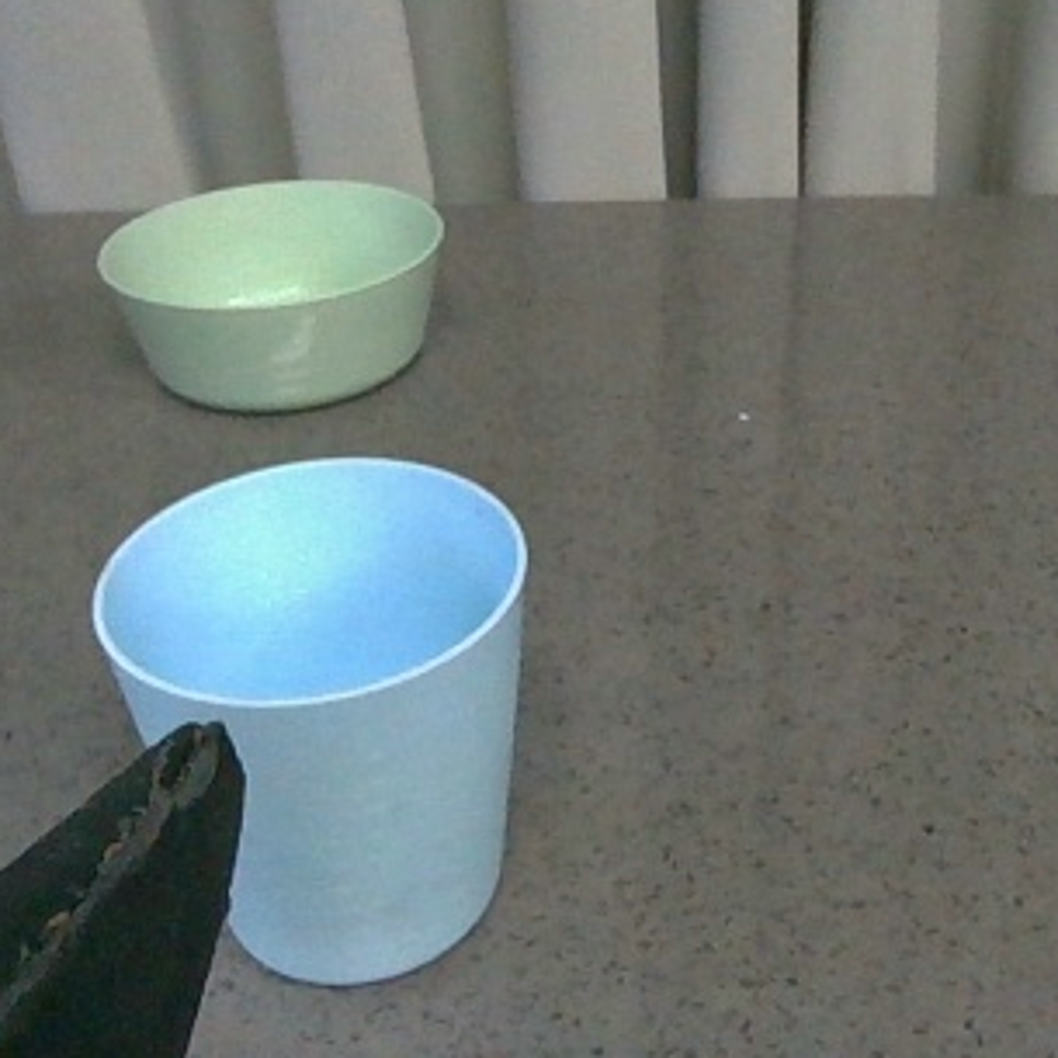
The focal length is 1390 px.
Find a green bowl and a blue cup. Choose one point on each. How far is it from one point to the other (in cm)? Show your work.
Green bowl: at (254, 320), depth ≈ 44.2 cm
Blue cup: at (324, 612), depth ≈ 29.0 cm
Gap in the image plane ≈ 9.4 cm
Depth gap = 44.2 - 29.0 = 15.2 cm
Distance = √(gap in the image plane² + depth gap²) = √(9.4² + 15.2²) = 17.9 cm
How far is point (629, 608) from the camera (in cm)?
37.6
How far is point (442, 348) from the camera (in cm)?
51.3
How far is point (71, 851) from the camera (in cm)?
8.1
